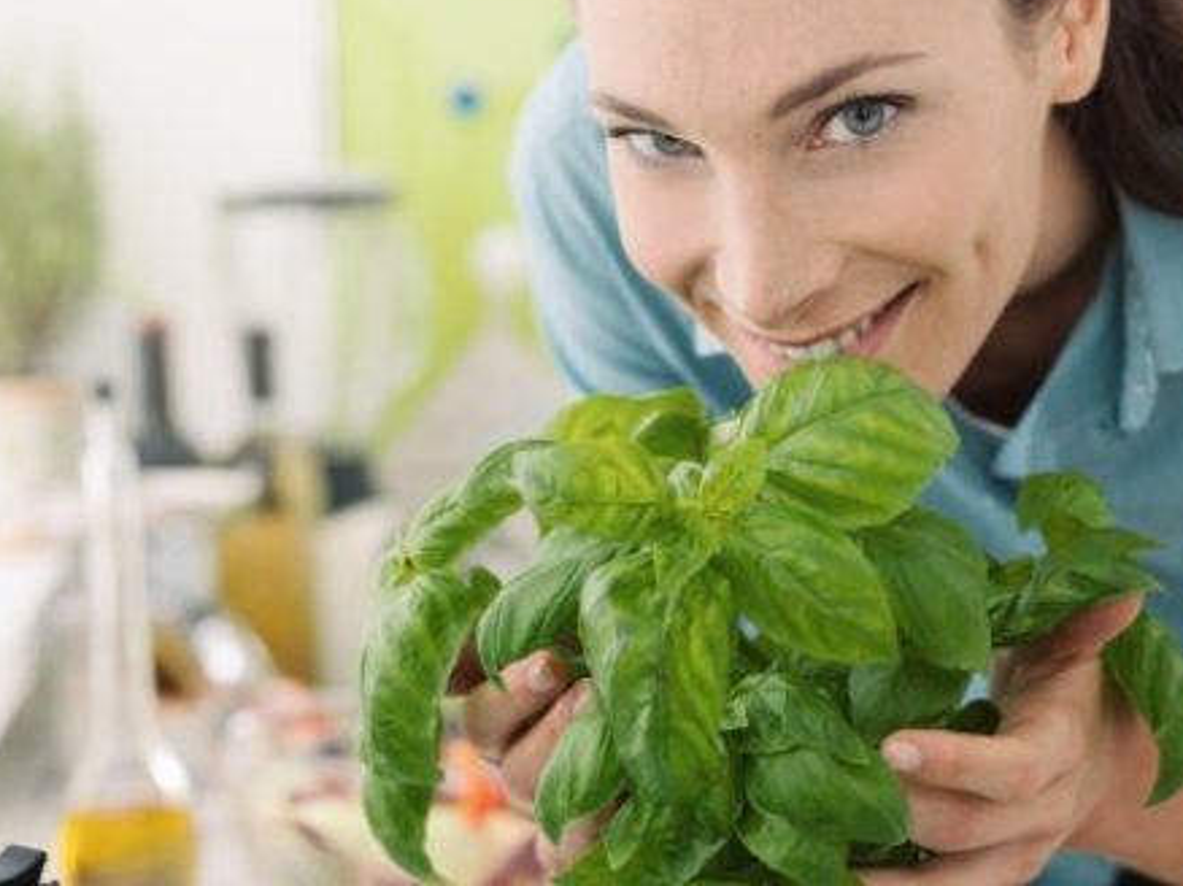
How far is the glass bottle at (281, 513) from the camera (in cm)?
249.0
